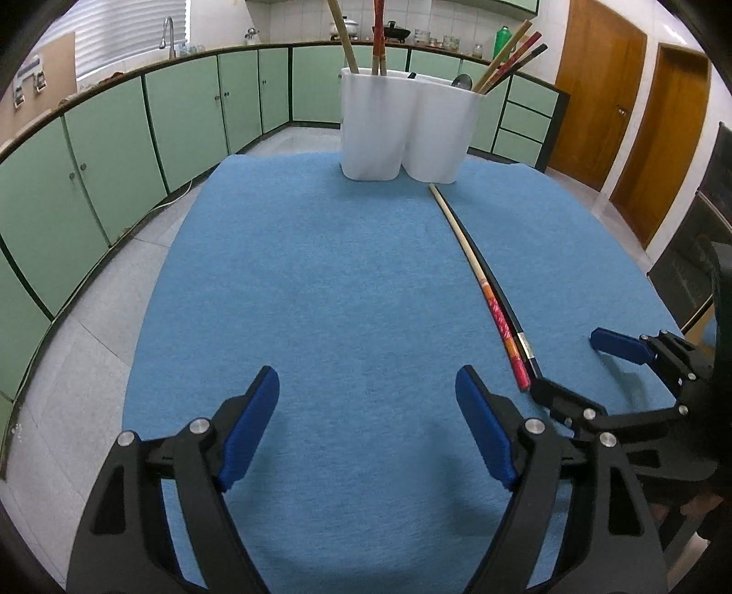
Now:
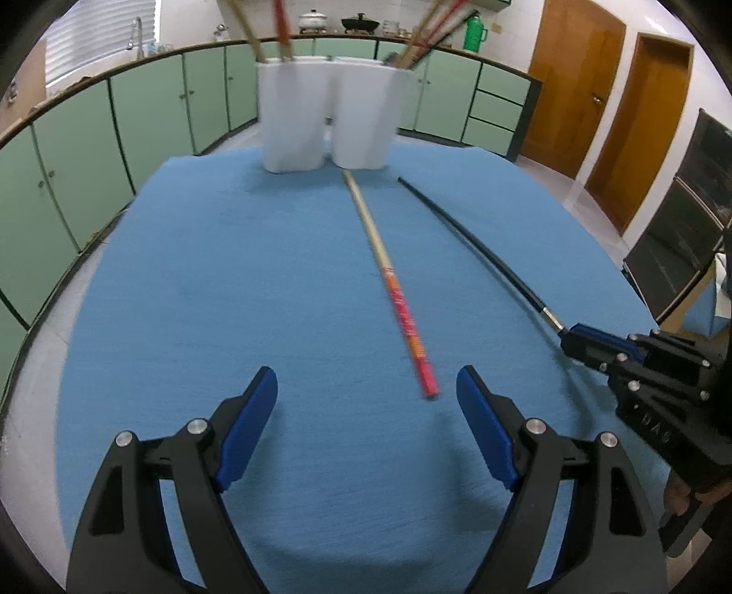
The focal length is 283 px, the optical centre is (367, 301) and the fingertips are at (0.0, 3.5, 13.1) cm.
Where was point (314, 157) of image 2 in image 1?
[395, 168]
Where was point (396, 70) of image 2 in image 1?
[474, 94]
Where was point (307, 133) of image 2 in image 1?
[391, 145]
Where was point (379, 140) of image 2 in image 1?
[454, 157]
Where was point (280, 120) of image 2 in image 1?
[367, 131]
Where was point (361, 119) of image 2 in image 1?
[440, 137]
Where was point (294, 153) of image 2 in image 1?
[377, 163]
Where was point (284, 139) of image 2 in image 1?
[369, 149]
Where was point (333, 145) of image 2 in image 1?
[409, 158]
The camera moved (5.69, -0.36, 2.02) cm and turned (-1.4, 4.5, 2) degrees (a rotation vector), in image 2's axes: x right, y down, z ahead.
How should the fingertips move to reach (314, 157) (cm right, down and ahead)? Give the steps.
Match in image 1: (395, 168)
Lens distortion: too large to triangulate
Estimated depth ≈ 26.6 cm
Right of the camera ≈ -5.6 cm
Down from the camera ≈ -15.1 cm
Offset = (right, down, depth) − fingertips = (-5.6, -15.1, 26.6) − (0.0, 3.5, 13.1) = (-5.6, -18.6, 13.5) cm
Would closing now pinch that exact spot? no
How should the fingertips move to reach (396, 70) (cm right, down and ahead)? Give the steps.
Match in image 1: (474, 94)
Lens distortion: too large to triangulate
Estimated depth ≈ 19.4 cm
Right of the camera ≈ 2.6 cm
Down from the camera ≈ -21.3 cm
Offset = (right, down, depth) − fingertips = (2.6, -21.3, 19.4) − (0.0, 3.5, 13.1) = (2.6, -24.8, 6.3) cm
Would closing now pinch that exact spot? no
